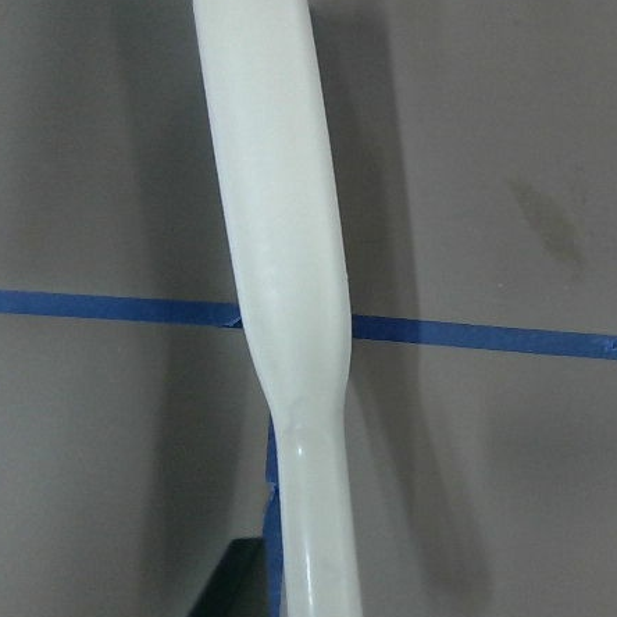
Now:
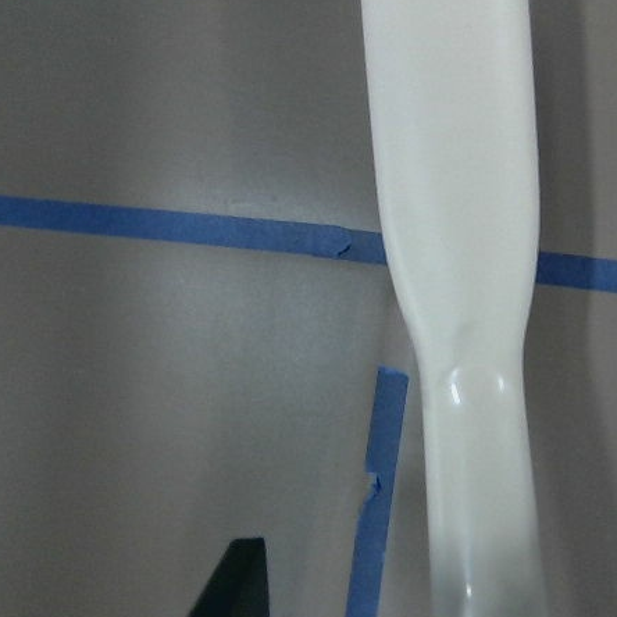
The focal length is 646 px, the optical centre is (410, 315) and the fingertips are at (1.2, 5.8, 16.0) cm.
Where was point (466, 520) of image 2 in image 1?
[307, 541]
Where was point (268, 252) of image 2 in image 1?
[182, 325]
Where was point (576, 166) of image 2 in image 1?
[403, 253]
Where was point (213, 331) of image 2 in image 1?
[145, 387]
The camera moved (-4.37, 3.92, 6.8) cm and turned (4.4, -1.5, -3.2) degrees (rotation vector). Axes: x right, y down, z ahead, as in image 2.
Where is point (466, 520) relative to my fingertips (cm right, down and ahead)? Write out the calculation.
In image 1: (307, 541)
Lens distortion: small
Without the rotation = (307, 541) rotated by (-4.4, 1.5, 3.2) degrees = (307, 591)
Disparity in x = 307 − 466 = -159 px
Pixels from centre = 307 − 410 = -103 px
Depth = (focal length × move right − pixels from centre × move ahead) ÷ disparity = (646 × (-4.37) − (-103) × 6.8) ÷ (-159) = (-2823.02 − (-700.4)) ÷ (-159) = -2122.62 ÷ (-159) = 13.3 cm
Right of the camera = (x − centre x) × depth ÷ focal length = (466 − 410) × 13.3 ÷ 646 = 1.2 cm
Down from the camera = (y − centre y) × depth ÷ focal length = (520 − 315) × 13.3 ÷ 646 = 4.2 cm
Offset = (right, down, depth) − fingertips = (1.2, 4.2, 13.3) − (1.2, 5.8, 16.0) = (0.0, -1.6, -2.7) cm
Between the fingers? no
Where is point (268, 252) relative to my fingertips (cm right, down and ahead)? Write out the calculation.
In image 1: (182, 325)
Lens distortion: small
Without the rotation = (182, 325) rotated by (-4.4, 1.5, 3.2) degrees = (199, 362)
Disparity in y = 362 − 252 = 110 px
Pixels from centre = 362 − 315 = 47 px
Depth = (focal length × move down − pixels from centre × move ahead) ÷ disparity = (646 × 3.92 − 47 × 6.8) ÷ 110 = (2532.32 − 319.6) ÷ 110 = 2212.72 ÷ 110 = 20.1 cm
Right of the camera = (x − centre x) × depth ÷ focal length = (268 − 410) × 20.1 ÷ 646 = -4.4 cm
Down from the camera = (y − centre y) × depth ÷ focal length = (252 − 315) × 20.1 ÷ 646 = -2.0 cm
Offset = (right, down, depth) − fingertips = (-4.4, -2.0, 20.1) − (1.2, 5.8, 16.0) = (-5.6, -7.8, 4.1) cm
Between the fingers? no
